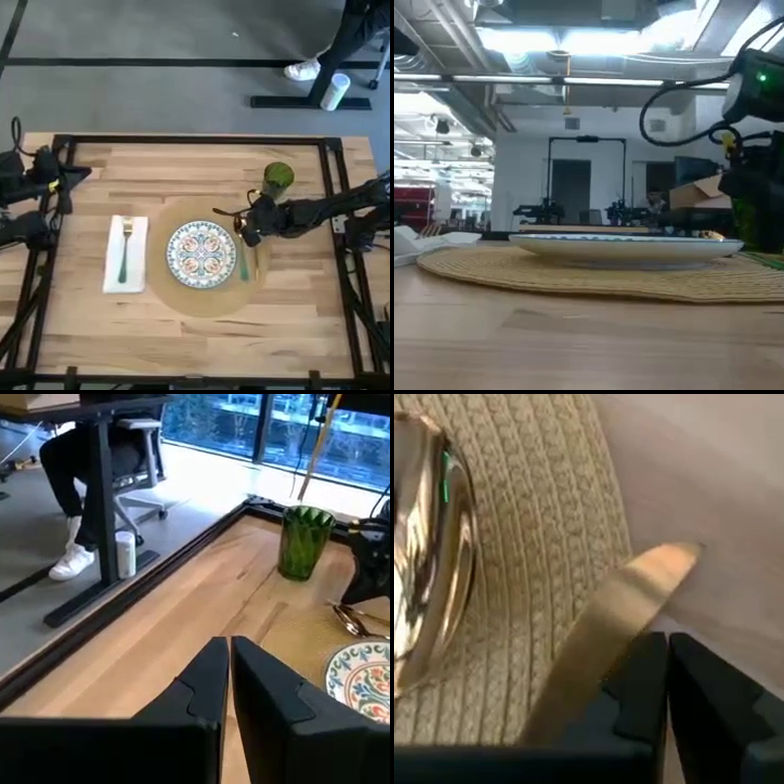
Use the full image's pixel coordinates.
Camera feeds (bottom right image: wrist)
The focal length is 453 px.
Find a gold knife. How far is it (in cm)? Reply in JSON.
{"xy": [629, 602], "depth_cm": 9.6}
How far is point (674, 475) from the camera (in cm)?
10.8
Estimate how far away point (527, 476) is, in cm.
10.3
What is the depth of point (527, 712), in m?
0.094
